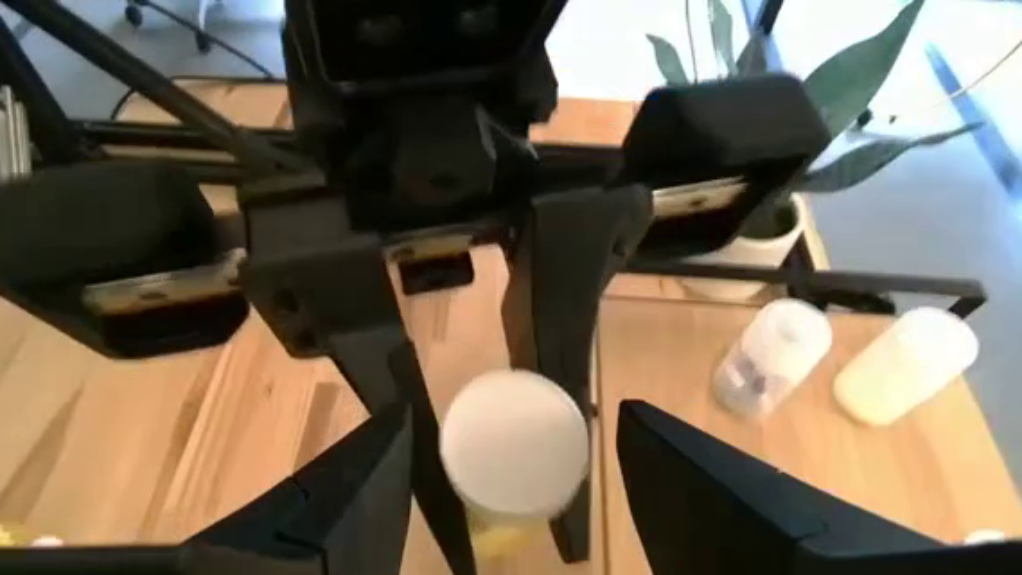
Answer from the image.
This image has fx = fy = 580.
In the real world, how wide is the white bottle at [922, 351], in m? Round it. About 0.03 meters
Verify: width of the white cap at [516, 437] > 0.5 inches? Yep
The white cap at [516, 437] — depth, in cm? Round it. About 10 centimeters
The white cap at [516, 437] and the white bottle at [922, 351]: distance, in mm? About 249 millimeters
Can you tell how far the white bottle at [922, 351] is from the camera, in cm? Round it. About 26 centimeters
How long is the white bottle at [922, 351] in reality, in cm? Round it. About 6 centimeters
